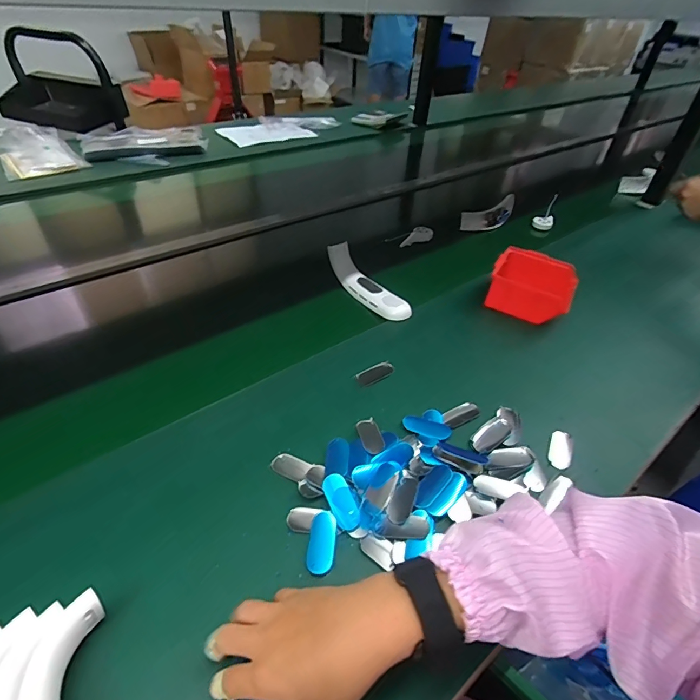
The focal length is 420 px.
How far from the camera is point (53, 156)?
104.1cm

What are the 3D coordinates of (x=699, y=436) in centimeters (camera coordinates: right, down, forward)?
(93.5, 23.3, 112.2)

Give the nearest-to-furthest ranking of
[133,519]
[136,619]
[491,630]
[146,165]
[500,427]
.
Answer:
[491,630], [136,619], [133,519], [500,427], [146,165]

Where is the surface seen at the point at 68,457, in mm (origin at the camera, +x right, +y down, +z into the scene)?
(-431, 165, 641)

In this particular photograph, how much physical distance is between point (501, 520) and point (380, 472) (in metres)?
0.16

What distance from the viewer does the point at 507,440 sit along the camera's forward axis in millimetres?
502

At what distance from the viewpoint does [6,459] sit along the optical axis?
58.8 centimetres

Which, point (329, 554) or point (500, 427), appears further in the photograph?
point (500, 427)

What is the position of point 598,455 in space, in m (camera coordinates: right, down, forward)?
(0.311, 0.132, 0.525)

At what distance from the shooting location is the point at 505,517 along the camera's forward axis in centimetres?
31.6

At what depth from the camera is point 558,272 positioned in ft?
2.38

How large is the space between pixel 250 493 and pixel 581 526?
0.31m

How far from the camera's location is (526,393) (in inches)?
22.87

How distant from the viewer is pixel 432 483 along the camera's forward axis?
1.501 ft

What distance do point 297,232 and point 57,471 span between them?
167.1cm

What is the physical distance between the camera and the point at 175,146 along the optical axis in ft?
3.77

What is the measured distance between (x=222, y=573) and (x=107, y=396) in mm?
428

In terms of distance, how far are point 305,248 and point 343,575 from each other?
1919 mm

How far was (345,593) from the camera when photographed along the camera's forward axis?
29.4cm

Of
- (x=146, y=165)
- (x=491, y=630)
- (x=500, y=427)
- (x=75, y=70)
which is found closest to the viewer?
(x=491, y=630)

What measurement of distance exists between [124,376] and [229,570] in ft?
1.47

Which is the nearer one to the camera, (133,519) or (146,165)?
(133,519)

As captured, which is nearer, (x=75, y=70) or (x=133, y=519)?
(x=133, y=519)
